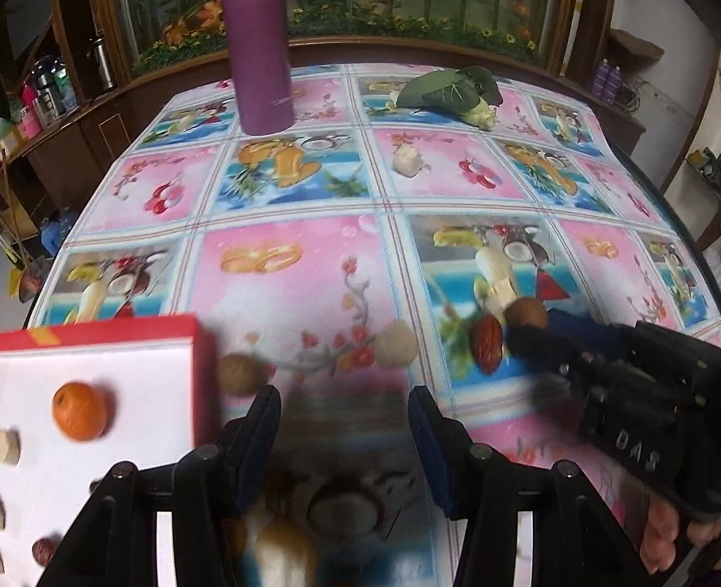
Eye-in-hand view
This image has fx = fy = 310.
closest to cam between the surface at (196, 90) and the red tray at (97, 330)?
red tray at (97, 330)
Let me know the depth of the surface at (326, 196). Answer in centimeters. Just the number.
22.6
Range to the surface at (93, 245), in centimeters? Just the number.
18.9
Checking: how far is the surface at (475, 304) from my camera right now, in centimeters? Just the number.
17.6
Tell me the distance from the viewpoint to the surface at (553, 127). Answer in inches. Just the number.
14.7
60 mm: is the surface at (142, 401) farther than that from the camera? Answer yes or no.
Yes
